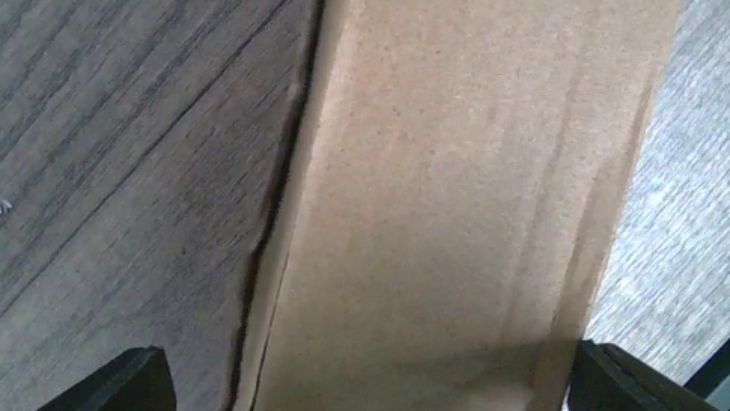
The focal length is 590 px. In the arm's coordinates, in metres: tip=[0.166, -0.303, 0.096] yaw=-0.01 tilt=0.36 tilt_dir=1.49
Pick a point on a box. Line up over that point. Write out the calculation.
Box: at (494, 20)
Spot straight below the gripper: (372, 379)
Gap right in the image: about 0.017 m
Gap up in the image: about 0.055 m
Image right, in the arm's axes = (cos(yaw), sin(yaw)) = (cos(-0.01), sin(-0.01)) = (1.000, -0.010)
Image up, in the arm's axes = (-sin(yaw), cos(yaw)) = (0.010, 1.000)
Move = gap right * image right + gap up * image up = 0.017 * (1.000, -0.010) + 0.055 * (0.010, 1.000) = (0.018, 0.055) m
Goal = tip + move = (0.166, -0.303) + (0.018, 0.055) = (0.184, -0.248) m
Length of the move = sqrt(0.018^2 + 0.055^2) = 0.058 m
Lined up to begin with (within 0.02 m)? 0.058 >= 0.02, so no
